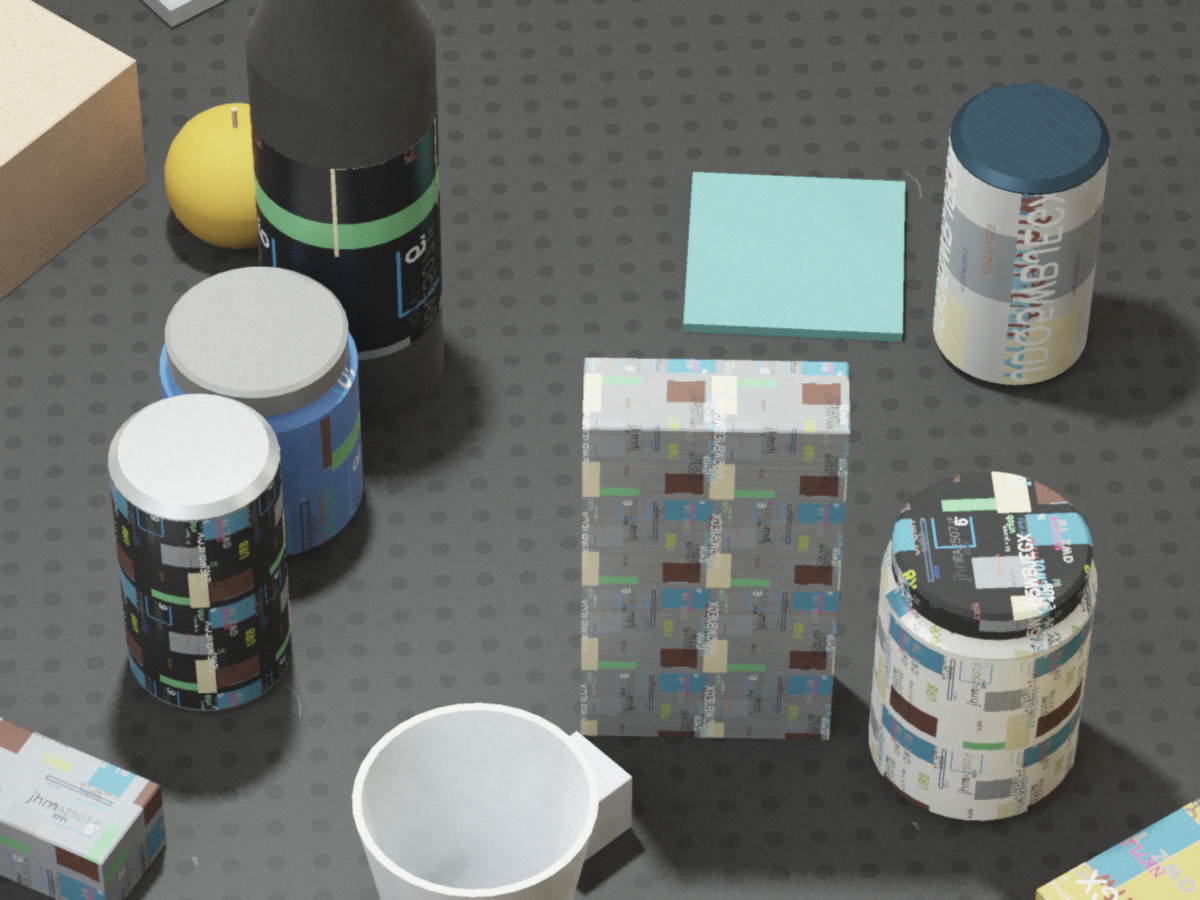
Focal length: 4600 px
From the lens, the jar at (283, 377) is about 183 cm away.
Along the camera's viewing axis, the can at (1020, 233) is 189 cm out.
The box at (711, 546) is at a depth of 175 cm.
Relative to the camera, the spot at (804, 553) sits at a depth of 175 cm.
